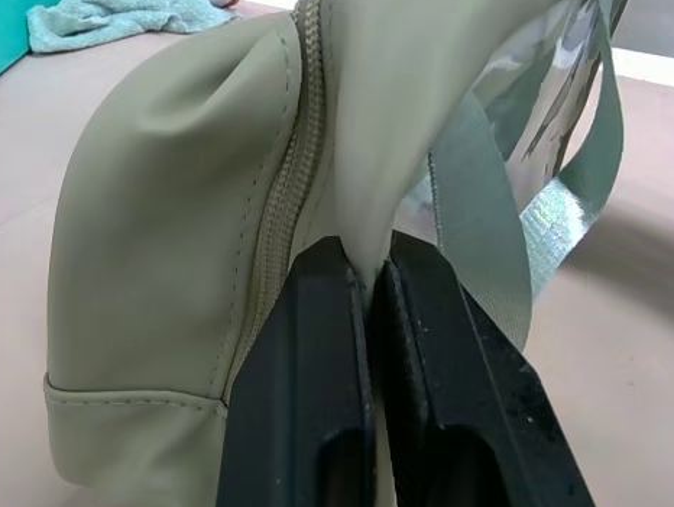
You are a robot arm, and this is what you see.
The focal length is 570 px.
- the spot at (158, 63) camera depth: 10.9 centimetres
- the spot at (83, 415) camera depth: 13.1 centimetres
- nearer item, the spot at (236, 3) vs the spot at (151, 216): the spot at (151, 216)
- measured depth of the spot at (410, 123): 8.7 centimetres
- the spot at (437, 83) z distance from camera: 8.9 centimetres
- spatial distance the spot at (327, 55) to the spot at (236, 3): 63.7 centimetres
